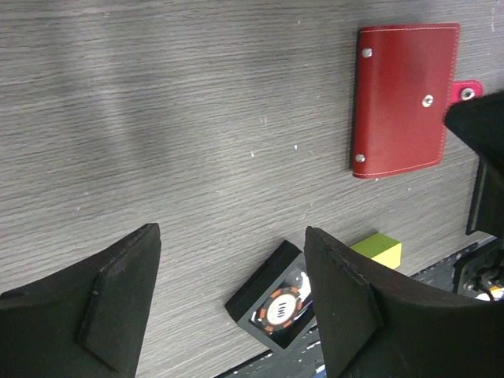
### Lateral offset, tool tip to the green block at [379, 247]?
126 mm right

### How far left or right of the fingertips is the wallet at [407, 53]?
121 mm right

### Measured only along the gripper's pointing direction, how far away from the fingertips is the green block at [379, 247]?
67 mm

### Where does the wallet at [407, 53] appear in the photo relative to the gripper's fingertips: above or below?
above

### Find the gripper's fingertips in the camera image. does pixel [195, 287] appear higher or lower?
lower

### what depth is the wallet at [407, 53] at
232 mm

